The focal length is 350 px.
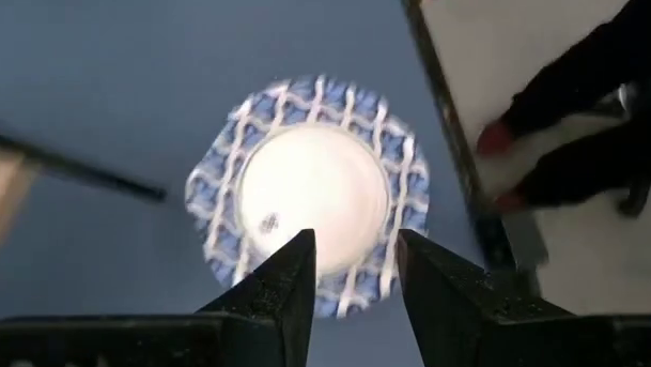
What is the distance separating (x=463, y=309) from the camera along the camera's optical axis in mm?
65

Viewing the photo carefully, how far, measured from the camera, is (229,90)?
0.332 metres

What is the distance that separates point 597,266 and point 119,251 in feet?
4.363

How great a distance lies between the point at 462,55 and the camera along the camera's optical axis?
1197 millimetres

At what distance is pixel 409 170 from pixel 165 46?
0.266 m

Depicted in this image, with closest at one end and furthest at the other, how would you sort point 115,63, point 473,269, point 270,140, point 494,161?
1. point 473,269
2. point 270,140
3. point 115,63
4. point 494,161

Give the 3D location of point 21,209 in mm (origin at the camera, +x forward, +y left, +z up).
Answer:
(305, 271, -23)

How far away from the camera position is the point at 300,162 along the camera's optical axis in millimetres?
273

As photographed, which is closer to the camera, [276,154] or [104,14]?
[276,154]

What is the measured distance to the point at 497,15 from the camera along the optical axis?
1232 millimetres

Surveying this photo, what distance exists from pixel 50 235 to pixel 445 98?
37.4cm

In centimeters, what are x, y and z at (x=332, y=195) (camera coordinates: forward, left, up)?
(27.3, -0.6, -0.9)

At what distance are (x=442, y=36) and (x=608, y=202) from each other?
2.588 feet

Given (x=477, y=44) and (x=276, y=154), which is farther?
(x=477, y=44)

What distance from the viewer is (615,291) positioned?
1076mm

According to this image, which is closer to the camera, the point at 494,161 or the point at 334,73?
the point at 334,73

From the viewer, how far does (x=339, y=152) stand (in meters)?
0.275

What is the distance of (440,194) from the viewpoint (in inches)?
12.26

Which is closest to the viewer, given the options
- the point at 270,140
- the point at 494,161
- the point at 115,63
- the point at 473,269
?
the point at 473,269

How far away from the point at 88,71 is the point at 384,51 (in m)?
0.289

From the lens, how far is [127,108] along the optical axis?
326 mm

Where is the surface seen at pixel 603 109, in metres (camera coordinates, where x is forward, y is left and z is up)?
(1.111, -0.900, 0.239)

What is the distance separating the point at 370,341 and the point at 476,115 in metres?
1.050
